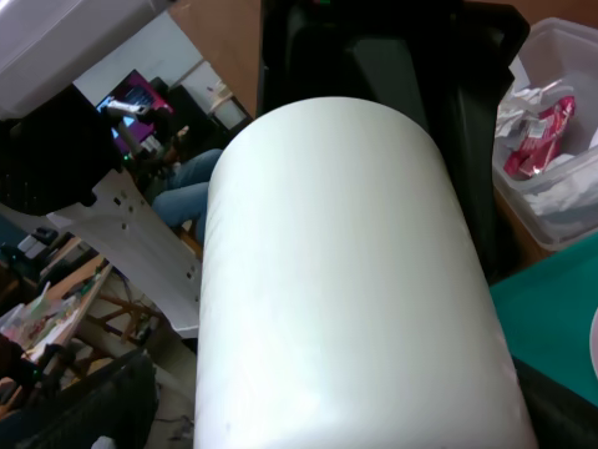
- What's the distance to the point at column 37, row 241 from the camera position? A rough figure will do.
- 2.32 metres.
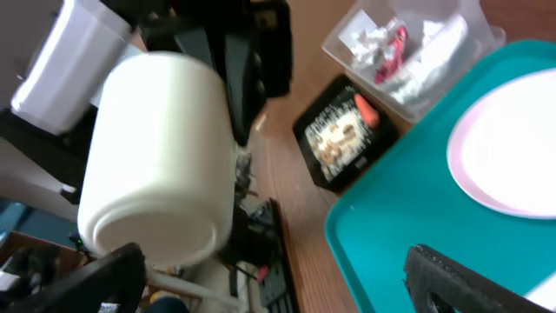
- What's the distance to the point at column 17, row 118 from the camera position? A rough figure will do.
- 0.33 metres.
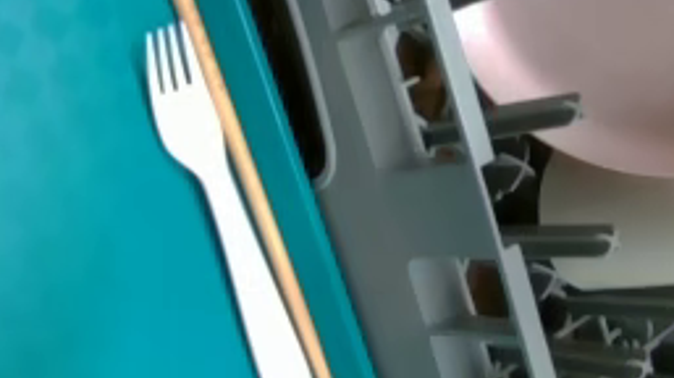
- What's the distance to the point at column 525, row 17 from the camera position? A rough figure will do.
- 0.35 metres.
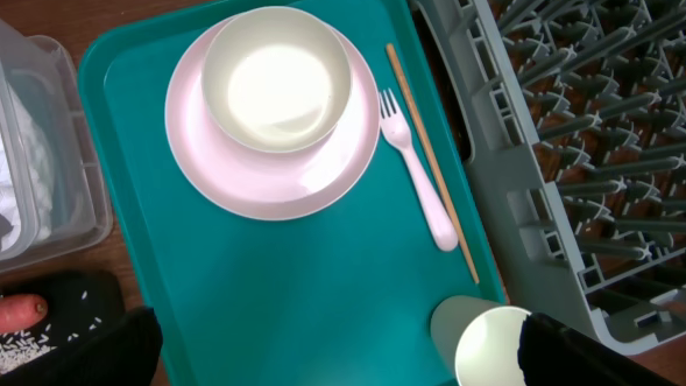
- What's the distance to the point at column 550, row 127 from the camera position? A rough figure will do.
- 0.33 metres.
